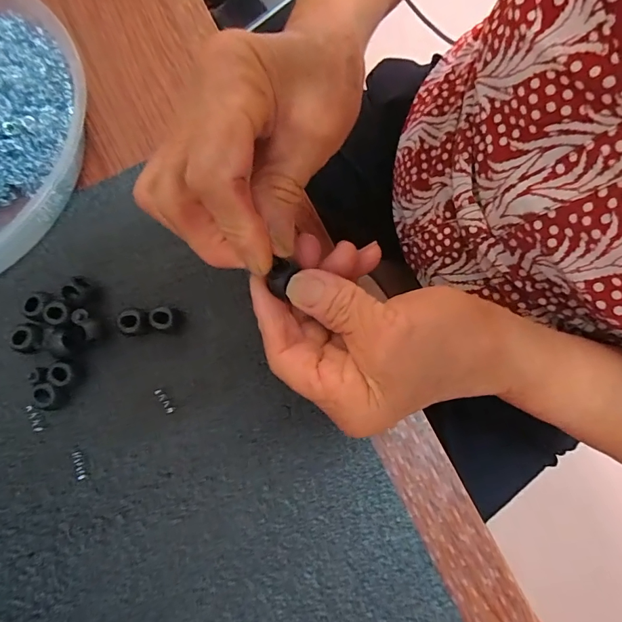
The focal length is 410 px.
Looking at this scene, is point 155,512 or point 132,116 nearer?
point 155,512

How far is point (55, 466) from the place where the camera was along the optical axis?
244mm

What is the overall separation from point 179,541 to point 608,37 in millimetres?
333

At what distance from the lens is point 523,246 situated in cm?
25.9

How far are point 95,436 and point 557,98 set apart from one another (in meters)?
0.315

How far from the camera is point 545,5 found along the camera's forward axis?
0.202 metres

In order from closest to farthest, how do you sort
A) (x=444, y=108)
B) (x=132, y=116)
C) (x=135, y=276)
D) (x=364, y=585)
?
1. (x=364, y=585)
2. (x=135, y=276)
3. (x=132, y=116)
4. (x=444, y=108)

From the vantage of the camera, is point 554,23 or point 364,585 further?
point 364,585

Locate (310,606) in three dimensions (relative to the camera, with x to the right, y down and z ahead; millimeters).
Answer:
(0, 165, 232)

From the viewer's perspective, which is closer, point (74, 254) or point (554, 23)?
point (554, 23)

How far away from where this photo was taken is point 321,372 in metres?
0.176

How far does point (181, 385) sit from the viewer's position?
0.250 meters

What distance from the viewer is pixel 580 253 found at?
226mm

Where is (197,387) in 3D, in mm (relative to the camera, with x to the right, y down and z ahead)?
(-69, 47, 251)

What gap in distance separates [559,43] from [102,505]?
345mm

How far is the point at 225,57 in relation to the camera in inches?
5.64

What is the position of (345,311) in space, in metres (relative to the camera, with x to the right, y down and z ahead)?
(0.015, 0.000, 0.183)

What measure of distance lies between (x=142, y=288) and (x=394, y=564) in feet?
0.723

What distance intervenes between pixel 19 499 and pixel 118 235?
167 mm

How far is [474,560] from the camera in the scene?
0.246 m

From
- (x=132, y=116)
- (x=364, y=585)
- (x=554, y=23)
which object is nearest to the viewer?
(x=554, y=23)

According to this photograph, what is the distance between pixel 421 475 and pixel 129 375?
188mm

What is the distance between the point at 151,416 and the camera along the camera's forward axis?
0.247 metres
